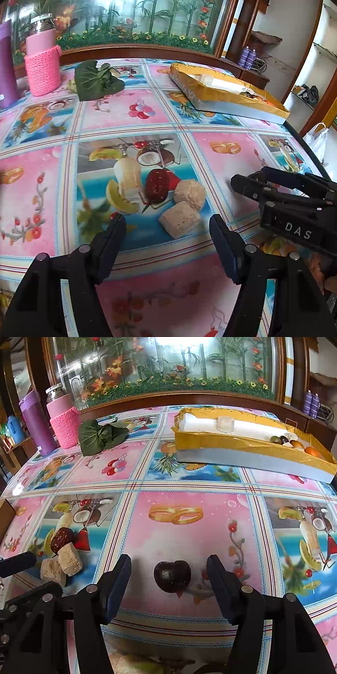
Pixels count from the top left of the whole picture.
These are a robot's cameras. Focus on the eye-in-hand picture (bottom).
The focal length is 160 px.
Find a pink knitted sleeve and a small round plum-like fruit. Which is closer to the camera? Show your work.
Pink knitted sleeve: pixel (64, 420), depth ≈ 27.8 cm
Small round plum-like fruit: pixel (172, 577), depth ≈ 10.3 cm
Comparison: 10.3 < 27.8
Answer: small round plum-like fruit
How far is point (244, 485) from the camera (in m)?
0.18
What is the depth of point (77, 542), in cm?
15.0
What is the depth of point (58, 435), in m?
0.30
